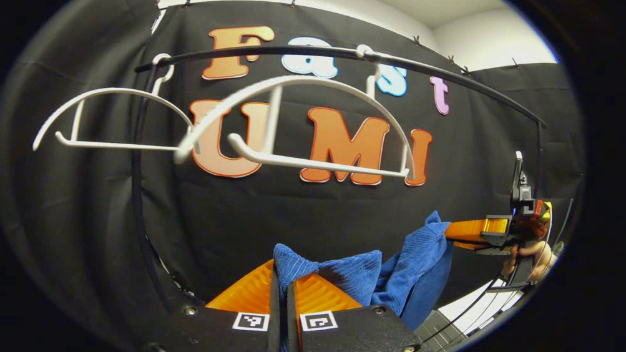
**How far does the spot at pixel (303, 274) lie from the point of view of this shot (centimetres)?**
~11.7 centimetres.

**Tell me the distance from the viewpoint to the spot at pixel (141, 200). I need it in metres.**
~0.230 metres.

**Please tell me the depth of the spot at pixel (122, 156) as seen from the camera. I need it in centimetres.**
~44.5 centimetres.

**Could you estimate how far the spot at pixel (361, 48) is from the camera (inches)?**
~8.3 inches.

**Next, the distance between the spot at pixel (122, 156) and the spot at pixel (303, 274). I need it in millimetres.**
~731 millimetres.

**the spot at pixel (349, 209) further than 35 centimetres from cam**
Yes.

